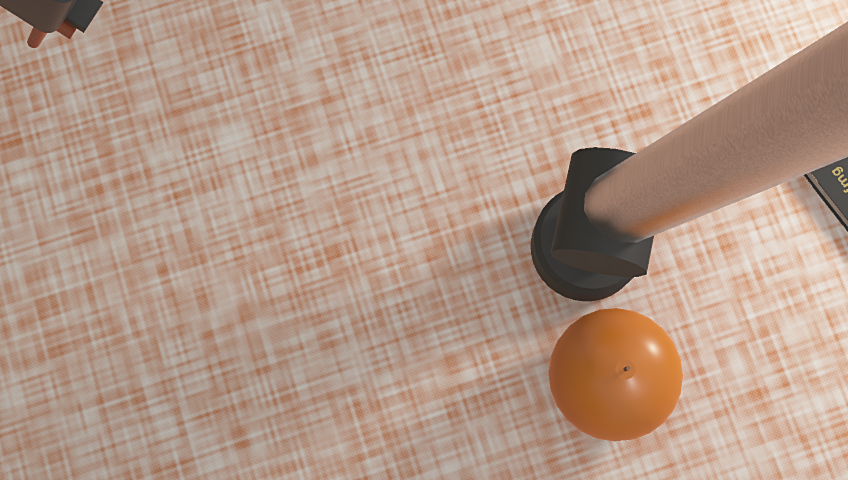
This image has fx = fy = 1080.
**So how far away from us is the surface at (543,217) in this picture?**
27.9 inches

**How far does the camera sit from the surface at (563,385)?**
26.1 inches

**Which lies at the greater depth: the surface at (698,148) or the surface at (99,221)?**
the surface at (99,221)

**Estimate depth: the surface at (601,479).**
27.9 inches

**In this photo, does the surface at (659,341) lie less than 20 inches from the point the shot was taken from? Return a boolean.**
false

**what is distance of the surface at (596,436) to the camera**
26.4 inches

